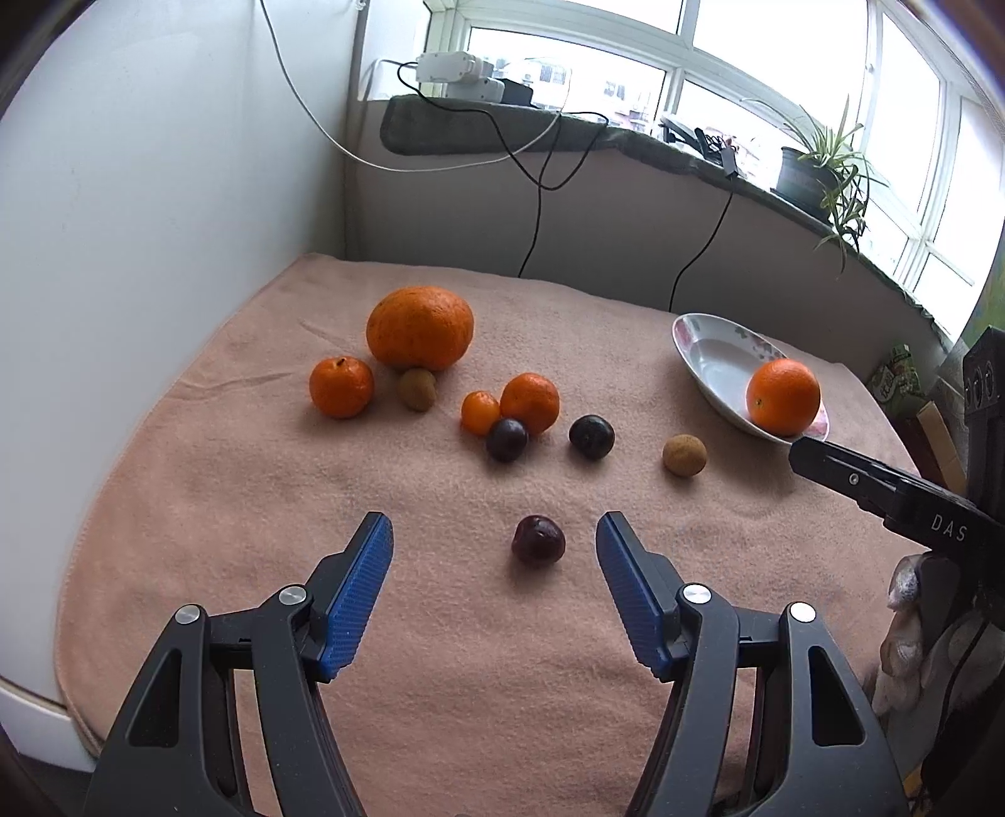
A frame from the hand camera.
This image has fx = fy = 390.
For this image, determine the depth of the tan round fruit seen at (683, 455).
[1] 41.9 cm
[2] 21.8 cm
2
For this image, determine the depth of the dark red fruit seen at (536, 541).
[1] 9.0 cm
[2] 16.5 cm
2
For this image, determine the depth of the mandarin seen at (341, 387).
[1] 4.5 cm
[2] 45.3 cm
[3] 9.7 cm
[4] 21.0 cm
4
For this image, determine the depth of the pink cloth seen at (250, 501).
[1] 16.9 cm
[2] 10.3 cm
1
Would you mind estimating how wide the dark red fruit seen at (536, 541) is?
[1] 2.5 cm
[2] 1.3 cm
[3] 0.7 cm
1
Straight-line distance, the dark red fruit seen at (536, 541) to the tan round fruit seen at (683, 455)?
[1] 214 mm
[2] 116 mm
2
